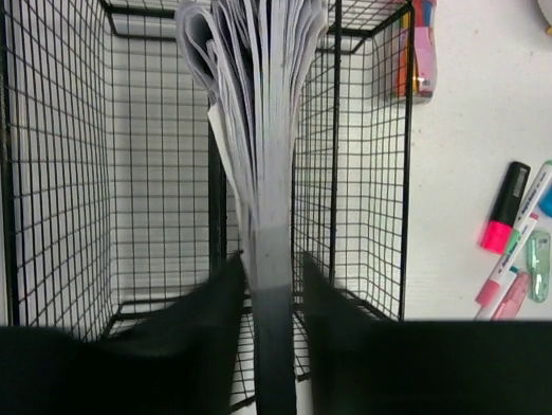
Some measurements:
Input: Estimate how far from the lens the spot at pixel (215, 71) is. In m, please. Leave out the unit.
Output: 0.110
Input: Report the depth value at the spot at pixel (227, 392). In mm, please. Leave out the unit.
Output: 110
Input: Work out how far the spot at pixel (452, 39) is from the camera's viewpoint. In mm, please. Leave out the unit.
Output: 430
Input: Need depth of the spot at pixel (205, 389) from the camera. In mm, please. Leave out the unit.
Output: 83
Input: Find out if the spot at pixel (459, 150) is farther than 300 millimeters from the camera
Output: yes
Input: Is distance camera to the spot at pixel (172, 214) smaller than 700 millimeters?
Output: yes
